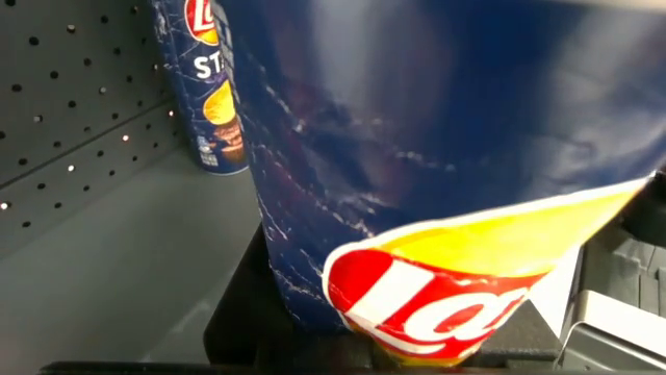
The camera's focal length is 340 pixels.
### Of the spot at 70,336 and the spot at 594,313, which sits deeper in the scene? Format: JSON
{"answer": "spot at 594,313"}

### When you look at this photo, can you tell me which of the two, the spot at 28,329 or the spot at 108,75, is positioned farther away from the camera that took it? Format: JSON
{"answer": "spot at 108,75"}

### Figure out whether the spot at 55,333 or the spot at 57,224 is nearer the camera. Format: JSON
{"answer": "spot at 55,333"}

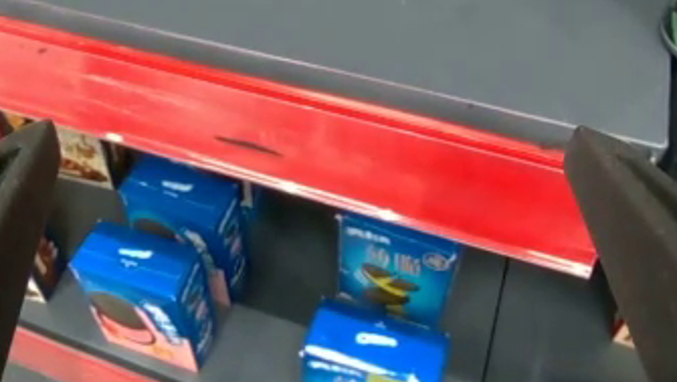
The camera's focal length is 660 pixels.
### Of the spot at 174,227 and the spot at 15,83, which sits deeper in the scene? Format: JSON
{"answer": "spot at 174,227"}

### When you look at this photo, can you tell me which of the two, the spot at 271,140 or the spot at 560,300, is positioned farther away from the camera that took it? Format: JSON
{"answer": "spot at 560,300"}

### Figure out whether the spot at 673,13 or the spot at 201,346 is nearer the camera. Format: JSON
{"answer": "spot at 673,13"}

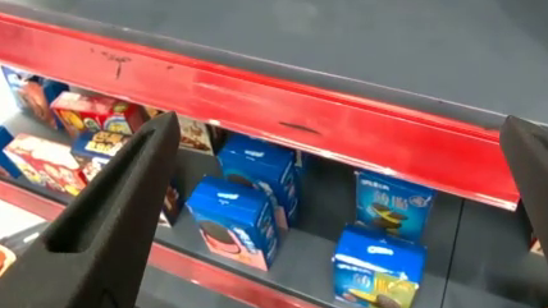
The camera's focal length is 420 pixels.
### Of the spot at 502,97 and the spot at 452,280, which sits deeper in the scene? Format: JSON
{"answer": "spot at 452,280"}

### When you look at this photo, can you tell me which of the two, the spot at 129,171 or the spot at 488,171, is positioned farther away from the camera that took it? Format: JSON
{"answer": "spot at 488,171"}

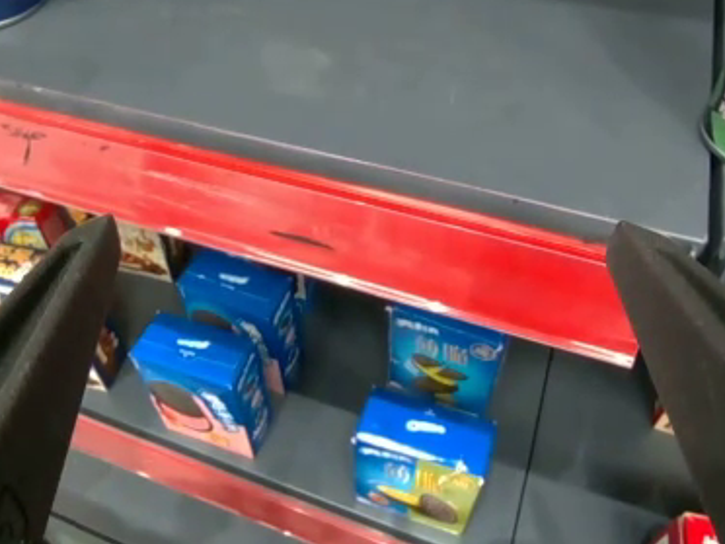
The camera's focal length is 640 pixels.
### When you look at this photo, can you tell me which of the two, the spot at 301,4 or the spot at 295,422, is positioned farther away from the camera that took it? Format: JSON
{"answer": "spot at 295,422"}

